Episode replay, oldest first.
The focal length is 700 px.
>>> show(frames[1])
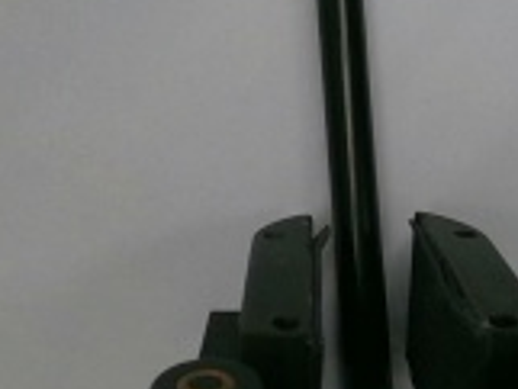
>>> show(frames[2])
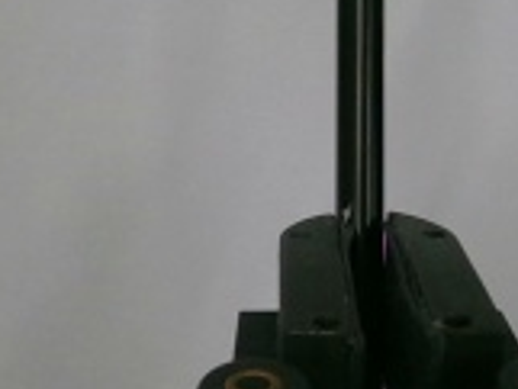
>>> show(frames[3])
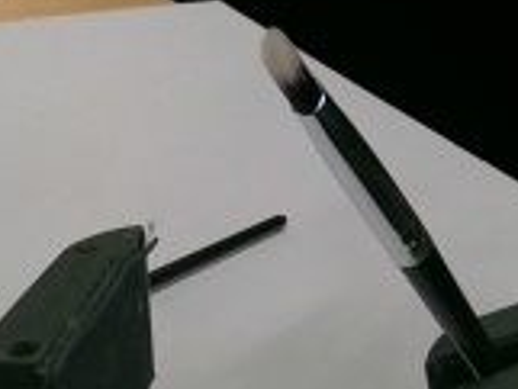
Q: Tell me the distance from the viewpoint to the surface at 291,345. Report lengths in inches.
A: It's 11.6 inches away.
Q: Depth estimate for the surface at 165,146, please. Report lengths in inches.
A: Roughly 15.8 inches.
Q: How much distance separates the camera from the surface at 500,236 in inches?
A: Estimated at 16.6 inches.
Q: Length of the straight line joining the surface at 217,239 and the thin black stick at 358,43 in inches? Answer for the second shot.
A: Somewhere around 4.1 inches.
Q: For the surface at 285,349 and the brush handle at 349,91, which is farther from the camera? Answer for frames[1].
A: That's the brush handle at 349,91.
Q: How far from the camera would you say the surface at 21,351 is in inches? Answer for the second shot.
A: 7.1 inches.
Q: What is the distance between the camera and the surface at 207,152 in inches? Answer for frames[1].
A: Roughly 4.6 inches.
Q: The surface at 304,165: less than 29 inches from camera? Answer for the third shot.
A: Yep.
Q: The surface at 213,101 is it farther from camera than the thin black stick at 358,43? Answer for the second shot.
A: Yep.
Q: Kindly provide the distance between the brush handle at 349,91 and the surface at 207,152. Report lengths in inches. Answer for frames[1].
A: They're about 1.0 inches apart.
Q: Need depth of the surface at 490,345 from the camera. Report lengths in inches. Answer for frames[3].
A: 5.8 inches, roughly.
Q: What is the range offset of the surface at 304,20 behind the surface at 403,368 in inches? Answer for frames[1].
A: Looks like 0.9 inches.
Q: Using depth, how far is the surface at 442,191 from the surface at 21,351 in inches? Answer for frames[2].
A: The distance is about 4.7 inches.
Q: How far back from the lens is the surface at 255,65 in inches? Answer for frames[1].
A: 4.6 inches.
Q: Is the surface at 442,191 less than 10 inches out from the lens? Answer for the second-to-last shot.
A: Yep.
